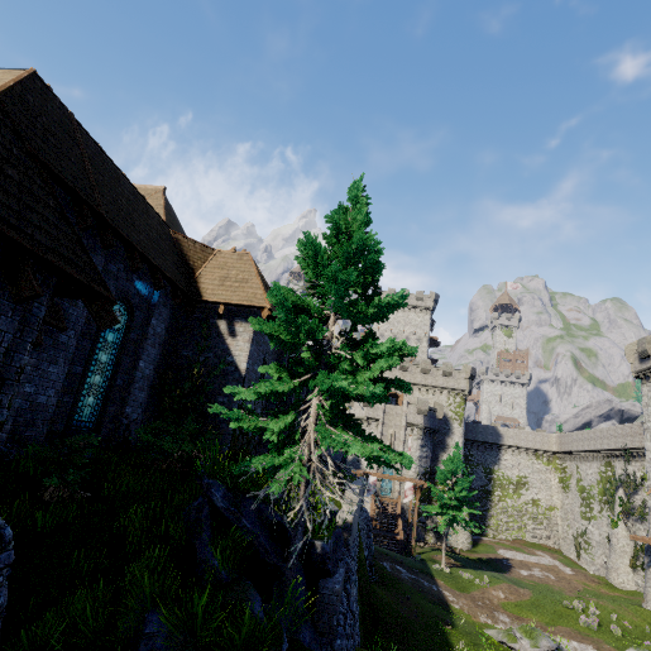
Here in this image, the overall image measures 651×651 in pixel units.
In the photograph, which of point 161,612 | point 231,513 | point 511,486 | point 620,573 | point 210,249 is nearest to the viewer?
point 161,612

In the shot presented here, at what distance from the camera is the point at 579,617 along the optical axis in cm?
2844

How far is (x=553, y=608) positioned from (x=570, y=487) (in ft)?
97.3

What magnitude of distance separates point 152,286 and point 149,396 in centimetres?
386

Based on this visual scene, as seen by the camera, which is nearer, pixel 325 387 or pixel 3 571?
pixel 3 571

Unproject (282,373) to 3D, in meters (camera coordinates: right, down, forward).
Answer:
(-1.12, 1.27, 10.54)

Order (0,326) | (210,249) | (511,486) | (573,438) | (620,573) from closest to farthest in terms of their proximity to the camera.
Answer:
1. (0,326)
2. (210,249)
3. (620,573)
4. (573,438)
5. (511,486)

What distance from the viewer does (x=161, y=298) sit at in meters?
14.0

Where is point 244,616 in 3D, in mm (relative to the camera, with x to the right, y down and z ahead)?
(-1159, 4179, 5699)

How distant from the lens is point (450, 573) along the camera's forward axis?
3474cm

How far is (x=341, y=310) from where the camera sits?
30.5ft

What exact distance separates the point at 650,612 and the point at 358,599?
30066 millimetres

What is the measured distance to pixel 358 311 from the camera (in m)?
9.81

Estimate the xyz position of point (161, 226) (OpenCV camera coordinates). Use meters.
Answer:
(-6.37, -3.80, 15.95)

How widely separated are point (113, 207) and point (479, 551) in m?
52.8

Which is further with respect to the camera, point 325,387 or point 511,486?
point 511,486

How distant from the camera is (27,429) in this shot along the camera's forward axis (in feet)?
30.3

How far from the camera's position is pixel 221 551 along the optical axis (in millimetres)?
7697

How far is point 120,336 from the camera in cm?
1247

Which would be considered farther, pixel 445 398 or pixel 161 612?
pixel 445 398

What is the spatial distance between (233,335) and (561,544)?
201 ft

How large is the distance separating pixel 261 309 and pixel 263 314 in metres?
0.39

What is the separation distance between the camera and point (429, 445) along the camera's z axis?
171 ft
